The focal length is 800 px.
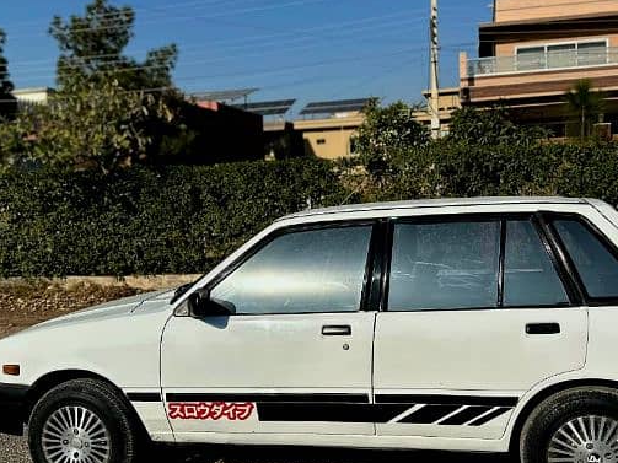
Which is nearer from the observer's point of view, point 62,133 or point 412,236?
point 412,236

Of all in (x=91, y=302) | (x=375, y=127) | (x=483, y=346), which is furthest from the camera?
(x=375, y=127)

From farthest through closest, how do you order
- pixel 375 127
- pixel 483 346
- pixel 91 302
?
pixel 375 127 → pixel 91 302 → pixel 483 346

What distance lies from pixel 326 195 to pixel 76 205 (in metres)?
4.08

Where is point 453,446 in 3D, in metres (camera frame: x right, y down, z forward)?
(0.78, 1.16, 4.26)

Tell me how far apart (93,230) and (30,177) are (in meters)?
1.42

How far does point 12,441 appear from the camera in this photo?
5770mm

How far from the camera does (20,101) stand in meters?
40.4

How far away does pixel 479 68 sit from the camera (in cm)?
2998

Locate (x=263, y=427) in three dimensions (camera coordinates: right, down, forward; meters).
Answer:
(-0.25, 1.10, 4.46)

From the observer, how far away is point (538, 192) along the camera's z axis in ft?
38.9

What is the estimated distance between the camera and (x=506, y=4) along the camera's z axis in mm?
31748

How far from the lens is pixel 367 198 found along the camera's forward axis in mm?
12249

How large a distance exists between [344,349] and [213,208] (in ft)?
27.9

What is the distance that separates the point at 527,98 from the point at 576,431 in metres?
27.3

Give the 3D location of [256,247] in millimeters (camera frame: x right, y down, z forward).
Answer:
(-305, 93, 4626)

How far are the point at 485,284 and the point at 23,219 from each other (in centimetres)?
1049

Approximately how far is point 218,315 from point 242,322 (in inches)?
5.8

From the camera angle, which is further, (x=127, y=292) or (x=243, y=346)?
(x=127, y=292)

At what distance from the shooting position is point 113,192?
12.9 metres

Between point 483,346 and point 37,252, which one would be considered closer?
point 483,346

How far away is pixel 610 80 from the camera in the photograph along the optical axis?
94.6ft

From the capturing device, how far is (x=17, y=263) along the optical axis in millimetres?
13204
